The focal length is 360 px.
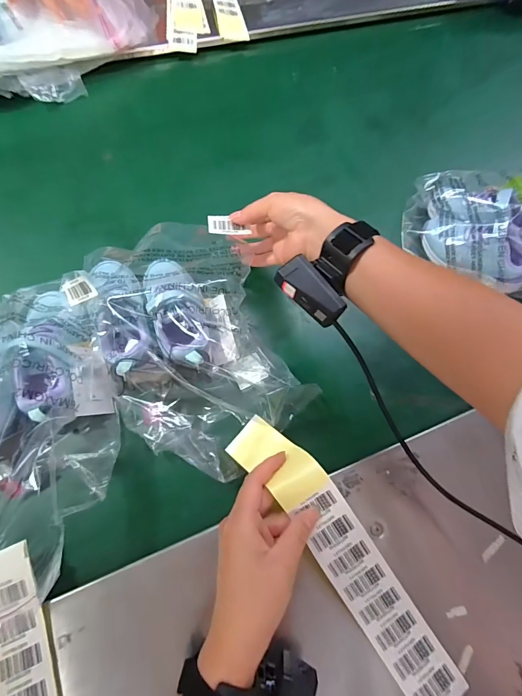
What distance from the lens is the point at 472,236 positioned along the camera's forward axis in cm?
49.0

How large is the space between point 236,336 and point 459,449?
27.7cm

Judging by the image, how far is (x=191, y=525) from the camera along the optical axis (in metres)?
0.382

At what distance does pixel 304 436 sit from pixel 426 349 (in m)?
0.177

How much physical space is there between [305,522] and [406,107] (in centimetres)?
68.1

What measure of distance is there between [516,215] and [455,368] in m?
0.325

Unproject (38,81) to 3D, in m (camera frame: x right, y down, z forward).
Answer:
(-0.365, -0.438, 0.547)

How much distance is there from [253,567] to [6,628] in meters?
0.217

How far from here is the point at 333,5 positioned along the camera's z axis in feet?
2.284

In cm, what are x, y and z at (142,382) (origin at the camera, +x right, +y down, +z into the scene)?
(-12.8, 3.6, 38.0)

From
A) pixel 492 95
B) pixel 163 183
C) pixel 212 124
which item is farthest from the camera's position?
pixel 492 95

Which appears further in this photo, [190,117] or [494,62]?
[494,62]

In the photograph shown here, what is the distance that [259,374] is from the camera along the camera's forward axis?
1.405 ft

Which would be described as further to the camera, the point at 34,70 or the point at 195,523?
the point at 34,70

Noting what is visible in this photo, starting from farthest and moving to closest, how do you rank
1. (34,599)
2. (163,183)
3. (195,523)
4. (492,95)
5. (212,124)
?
(492,95), (212,124), (163,183), (195,523), (34,599)

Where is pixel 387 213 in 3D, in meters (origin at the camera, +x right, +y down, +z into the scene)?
(0.194, -0.209, 0.551)

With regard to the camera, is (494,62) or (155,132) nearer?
(155,132)

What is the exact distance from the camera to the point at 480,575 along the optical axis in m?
0.422

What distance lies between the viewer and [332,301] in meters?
0.327

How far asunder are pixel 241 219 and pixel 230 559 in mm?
339

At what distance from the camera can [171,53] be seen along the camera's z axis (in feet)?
2.097

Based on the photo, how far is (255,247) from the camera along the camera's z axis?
1.501 feet

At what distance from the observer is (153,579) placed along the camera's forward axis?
1.895 ft
